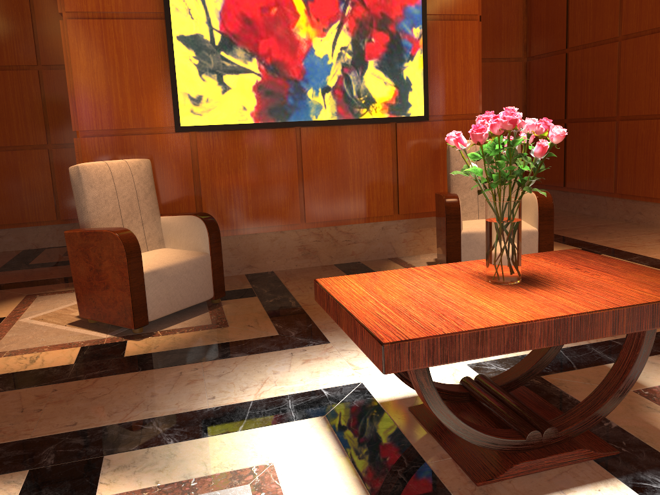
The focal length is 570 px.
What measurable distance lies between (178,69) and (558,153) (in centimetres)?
475

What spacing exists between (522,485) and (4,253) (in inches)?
227

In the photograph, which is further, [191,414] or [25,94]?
[25,94]

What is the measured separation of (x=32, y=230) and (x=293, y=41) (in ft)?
12.1

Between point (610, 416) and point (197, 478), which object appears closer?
point (197, 478)

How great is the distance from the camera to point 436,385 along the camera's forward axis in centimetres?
214

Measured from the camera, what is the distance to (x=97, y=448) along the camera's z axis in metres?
2.04

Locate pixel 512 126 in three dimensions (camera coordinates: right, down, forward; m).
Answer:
(0.56, -0.30, 1.76)

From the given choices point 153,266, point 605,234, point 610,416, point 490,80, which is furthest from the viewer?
point 490,80

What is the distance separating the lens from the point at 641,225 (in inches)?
225

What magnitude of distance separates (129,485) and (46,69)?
5247mm

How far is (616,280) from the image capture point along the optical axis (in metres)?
1.93

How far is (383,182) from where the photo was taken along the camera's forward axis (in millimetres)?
4682

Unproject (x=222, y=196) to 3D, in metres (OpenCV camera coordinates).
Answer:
(-0.82, -0.21, 4.34)

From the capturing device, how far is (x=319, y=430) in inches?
82.5

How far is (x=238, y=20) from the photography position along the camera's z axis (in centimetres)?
413

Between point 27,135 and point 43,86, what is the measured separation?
0.53m

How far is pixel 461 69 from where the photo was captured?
4728mm

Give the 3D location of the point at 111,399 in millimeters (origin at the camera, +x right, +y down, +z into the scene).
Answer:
(-929, 744, 2425)

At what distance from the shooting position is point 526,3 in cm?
722

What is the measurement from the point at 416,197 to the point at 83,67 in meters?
2.71

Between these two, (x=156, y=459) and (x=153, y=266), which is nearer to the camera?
(x=156, y=459)

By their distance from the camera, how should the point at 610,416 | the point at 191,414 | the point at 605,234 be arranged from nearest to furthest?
the point at 610,416
the point at 191,414
the point at 605,234
